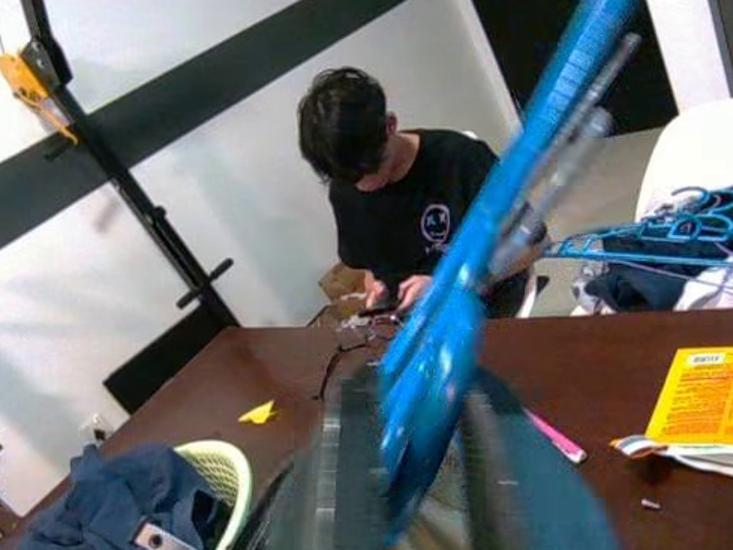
| the spot at (621, 459) camera distance (cm) | 51.7 |
| deeper of the spot at (504, 439) and the spot at (717, 2) | spot at (717, 2) |
| camera depth of the person @ (396, 200) (cm) | 128.6 |
